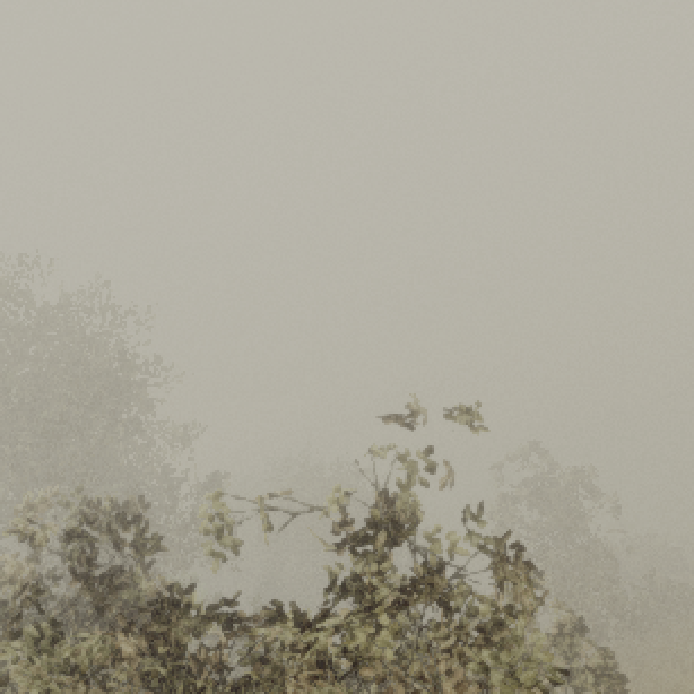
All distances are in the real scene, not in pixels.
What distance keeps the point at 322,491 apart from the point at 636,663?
17517 mm

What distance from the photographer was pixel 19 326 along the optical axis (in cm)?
2052

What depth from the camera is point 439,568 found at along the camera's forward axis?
5719 mm

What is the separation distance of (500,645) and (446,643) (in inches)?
32.2

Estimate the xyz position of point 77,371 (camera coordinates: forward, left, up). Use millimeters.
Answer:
(20087, 7954, -777)

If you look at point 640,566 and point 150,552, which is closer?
point 150,552

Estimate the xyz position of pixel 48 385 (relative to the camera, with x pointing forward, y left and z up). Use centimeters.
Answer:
(2003, 885, -118)

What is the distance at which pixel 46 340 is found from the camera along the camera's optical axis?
64.1ft

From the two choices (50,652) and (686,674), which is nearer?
(50,652)

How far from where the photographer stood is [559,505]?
27611 mm

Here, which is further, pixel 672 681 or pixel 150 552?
pixel 672 681

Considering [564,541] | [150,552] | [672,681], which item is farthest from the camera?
[564,541]

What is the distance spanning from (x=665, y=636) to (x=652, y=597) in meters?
2.01

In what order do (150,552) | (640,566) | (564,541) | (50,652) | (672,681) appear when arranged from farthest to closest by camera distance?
(640,566)
(564,541)
(672,681)
(150,552)
(50,652)

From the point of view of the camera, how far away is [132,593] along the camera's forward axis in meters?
7.30

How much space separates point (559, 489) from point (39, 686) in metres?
25.2

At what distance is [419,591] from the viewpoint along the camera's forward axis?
5.73 m

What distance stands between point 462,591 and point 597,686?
18.5 feet

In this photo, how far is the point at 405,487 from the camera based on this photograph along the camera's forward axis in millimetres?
6873

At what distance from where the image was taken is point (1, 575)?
9590 mm
